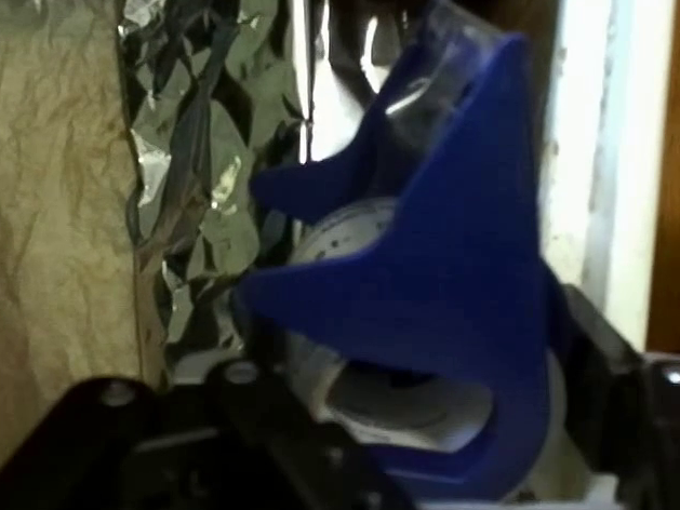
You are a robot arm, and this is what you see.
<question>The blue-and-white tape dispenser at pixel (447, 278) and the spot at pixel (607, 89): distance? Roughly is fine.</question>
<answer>3 in or so.</answer>
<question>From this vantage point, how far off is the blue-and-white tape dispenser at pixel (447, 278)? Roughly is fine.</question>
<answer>I'd estimate 6 in.</answer>
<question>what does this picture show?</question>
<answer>a close-up of a blue tape dispenser near black gripper parts, with crumpled silver foil and brown paper-like material beside it.</answer>
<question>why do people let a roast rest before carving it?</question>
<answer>resting helps the meat hold onto its juices so it stays moist when you slice it.</answer>
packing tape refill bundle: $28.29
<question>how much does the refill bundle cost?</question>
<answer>it's $28.29</answer>
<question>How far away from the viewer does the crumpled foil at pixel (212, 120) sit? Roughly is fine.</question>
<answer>It's roughly 9 in from the lens.</answer>
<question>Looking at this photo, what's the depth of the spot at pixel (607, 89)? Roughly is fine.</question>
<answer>About 8 in from the camera.</answer>
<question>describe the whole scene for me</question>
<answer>a blue plastic tape dispenser with a white roll sits in the middle, with black gripper parts along the bottom of the view. to the left there's shiny crumpled foil next to a wrinkled brown papery surface. a white strip and some brown, wood-like areas show on the right.</answer>
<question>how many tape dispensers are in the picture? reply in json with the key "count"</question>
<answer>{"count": 1}</answer>
